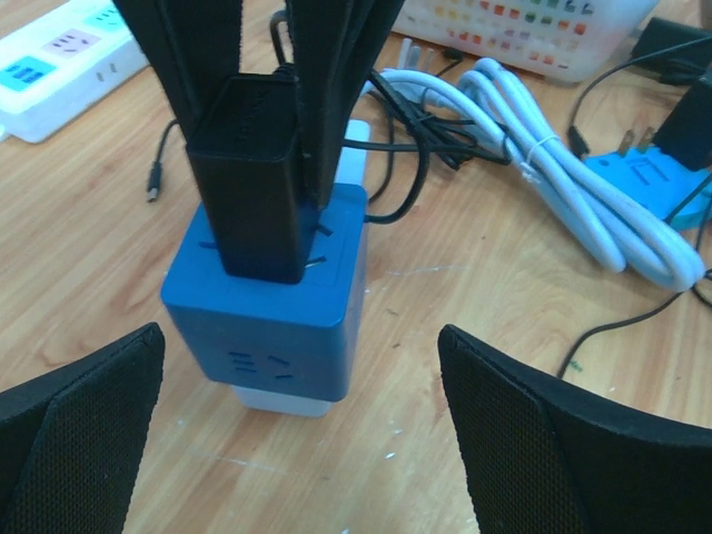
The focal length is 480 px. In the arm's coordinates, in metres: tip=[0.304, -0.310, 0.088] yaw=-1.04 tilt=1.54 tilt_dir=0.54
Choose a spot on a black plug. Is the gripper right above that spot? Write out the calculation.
Black plug: at (249, 179)
Where the gripper would land: (298, 331)
Error right in the image ≈ -0.009 m
Error up in the image ≈ 0.010 m
Image right, in the arm's axes = (cos(yaw), sin(yaw)) = (cos(-1.04), sin(-1.04)) = (0.506, -0.862)
Image up, in the arm's axes = (-sin(yaw), cos(yaw)) = (0.862, 0.506)
Move = error right · image right + error up · image up = -0.009 · (0.506, -0.862) + 0.010 · (0.862, 0.506) = (0.004, 0.013) m
Target = tip + move = (0.304, -0.310) + (0.004, 0.013) = (0.308, -0.297) m
Length of the move = √(0.004² + 0.013²) = 0.014 m
Lined up (within 0.02 m)? 0.014 < 0.02, so yes
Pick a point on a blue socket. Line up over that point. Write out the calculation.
Blue socket: at (266, 323)
Where the gripper would land: (298, 331)
Error right in the image ≈ -0.009 m
Error up in the image ≈ -0.004 m
Image right, in the arm's axes = (cos(yaw), sin(yaw)) = (cos(-1.04), sin(-1.04)) = (0.506, -0.862)
Image up, in the arm's axes = (-sin(yaw), cos(yaw)) = (0.862, 0.506)
Move = error right · image right + error up · image up = -0.009 · (0.506, -0.862) + (-0.004) · (0.862, 0.506) = (-0.008, 0.006) m
Target = tip + move = (0.304, -0.310) + (-0.008, 0.006) = (0.296, -0.304) m
Length of the move = √((-0.008)² + 0.006²) = 0.010 m
Lined up before moving (within 0.02 m)? 0.010 < 0.02, so yes
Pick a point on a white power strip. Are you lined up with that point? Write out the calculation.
White power strip: at (37, 72)
Where the gripper would land: (298, 331)
Error right in the image ≈ -0.183 m
Error up in the image ≈ 0.220 m
Image right, in the arm's axes = (cos(yaw), sin(yaw)) = (cos(-1.04), sin(-1.04)) = (0.506, -0.862)
Image up, in the arm's axes = (-sin(yaw), cos(yaw)) = (0.862, 0.506)
Move = error right · image right + error up · image up = -0.183 · (0.506, -0.862) + 0.220 · (0.862, 0.506) = (0.097, 0.269) m
Target = tip + move = (0.304, -0.310) + (0.097, 0.269) = (0.401, -0.041) m
Length of the move = √(0.097² + 0.269²) = 0.286 m
Lined up (within 0.02 m)? 0.286 ≥ 0.02, so no
